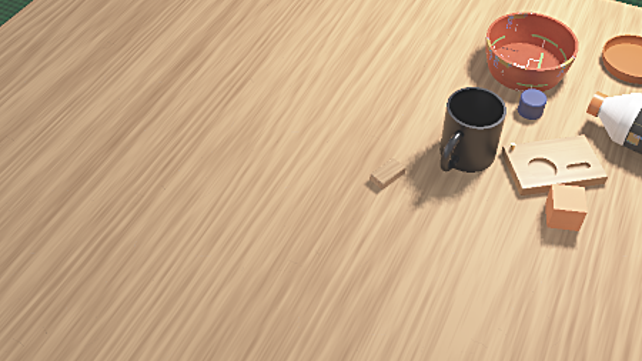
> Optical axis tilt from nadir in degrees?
39 deg
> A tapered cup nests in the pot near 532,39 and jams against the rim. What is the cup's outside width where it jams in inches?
4.4 inches
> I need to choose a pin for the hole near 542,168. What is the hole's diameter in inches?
1.3 inches
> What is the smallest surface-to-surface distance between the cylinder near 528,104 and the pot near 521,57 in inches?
0.5 inches
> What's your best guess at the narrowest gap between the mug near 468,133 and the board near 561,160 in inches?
0.3 inches
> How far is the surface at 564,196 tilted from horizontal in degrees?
0 deg
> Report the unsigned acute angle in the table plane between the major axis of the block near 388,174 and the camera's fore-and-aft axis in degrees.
49 deg
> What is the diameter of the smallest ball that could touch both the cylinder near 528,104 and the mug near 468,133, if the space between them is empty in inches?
2.5 inches
